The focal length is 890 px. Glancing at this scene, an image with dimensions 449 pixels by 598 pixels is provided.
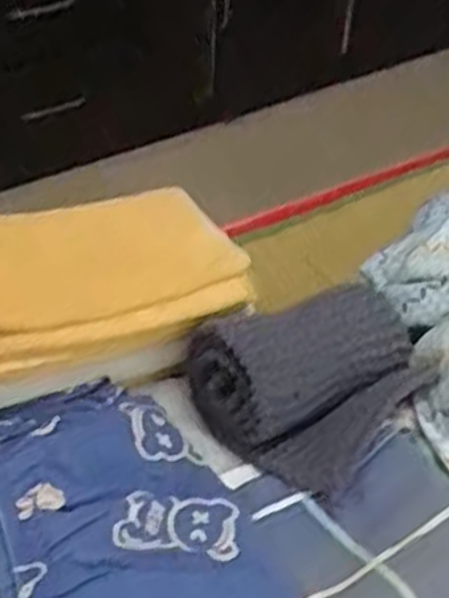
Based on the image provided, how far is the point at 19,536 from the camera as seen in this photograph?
2.145 ft

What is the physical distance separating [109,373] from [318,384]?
0.608 feet

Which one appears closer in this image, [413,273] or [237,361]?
[237,361]

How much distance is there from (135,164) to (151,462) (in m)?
1.523

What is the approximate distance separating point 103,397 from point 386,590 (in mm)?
287

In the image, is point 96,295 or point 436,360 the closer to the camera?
point 96,295

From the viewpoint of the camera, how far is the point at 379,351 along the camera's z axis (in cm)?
80.8

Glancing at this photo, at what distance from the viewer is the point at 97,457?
2.390ft

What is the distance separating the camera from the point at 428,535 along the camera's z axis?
0.695m

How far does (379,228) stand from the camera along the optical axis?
1161mm

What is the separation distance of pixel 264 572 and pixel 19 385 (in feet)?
0.808

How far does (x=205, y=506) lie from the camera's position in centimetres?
70.7

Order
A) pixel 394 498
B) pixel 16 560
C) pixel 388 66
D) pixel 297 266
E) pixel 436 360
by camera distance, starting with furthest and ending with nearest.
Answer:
pixel 388 66 > pixel 297 266 > pixel 436 360 > pixel 394 498 > pixel 16 560

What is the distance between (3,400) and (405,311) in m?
0.391

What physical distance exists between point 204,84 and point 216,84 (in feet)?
0.330

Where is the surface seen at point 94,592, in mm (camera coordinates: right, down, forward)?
(-91, 207, 609)

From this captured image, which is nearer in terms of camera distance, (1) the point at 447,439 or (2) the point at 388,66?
(1) the point at 447,439

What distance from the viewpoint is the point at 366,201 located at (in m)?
1.158

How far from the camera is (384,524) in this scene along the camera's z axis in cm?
71.0

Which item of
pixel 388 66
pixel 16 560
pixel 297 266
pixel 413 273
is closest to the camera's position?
pixel 16 560

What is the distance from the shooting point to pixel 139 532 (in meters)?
0.667

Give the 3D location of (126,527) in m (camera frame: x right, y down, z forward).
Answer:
(-0.075, 0.175, 0.668)

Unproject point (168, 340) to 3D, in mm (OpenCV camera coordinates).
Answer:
(-51, 38, 800)
